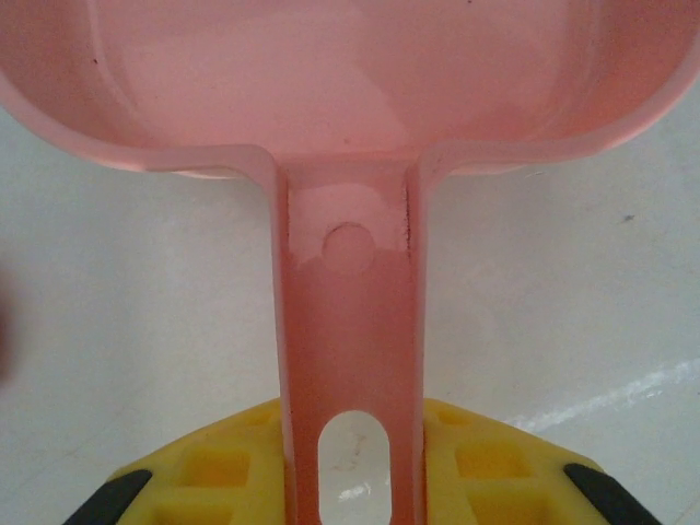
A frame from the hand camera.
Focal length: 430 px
(1) Give me the range from the camera to the dustpan at pixel (350, 109).
Solution: 11.2 cm
(2) Say whether the point at (576, 405) is located less than 17 cm from the camera that shot this. Yes or no?
Solution: Yes
(3) Which sits further from the lens, the point at (416, 126) or the point at (174, 490)?
Solution: The point at (416, 126)
(4) Camera-to-point at (124, 333) range?
Solution: 13.7 cm
(5) Can you measure the point at (416, 126) to the dustpan at pixel (350, 109)?
Solution: 1.8 cm
